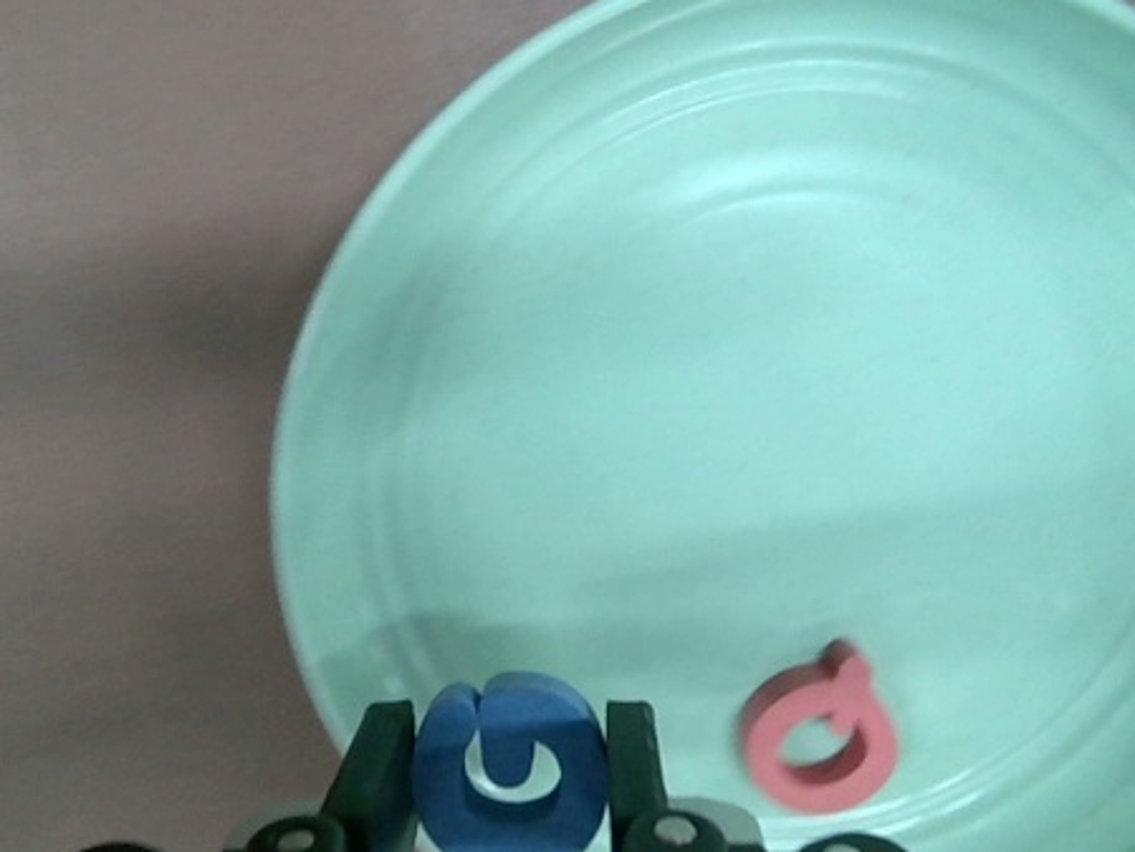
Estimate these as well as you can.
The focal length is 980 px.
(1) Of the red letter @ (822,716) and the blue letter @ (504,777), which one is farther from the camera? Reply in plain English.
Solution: Measured from the camera, the farther of the blue letter @ (504,777) and the red letter @ (822,716) is the red letter.
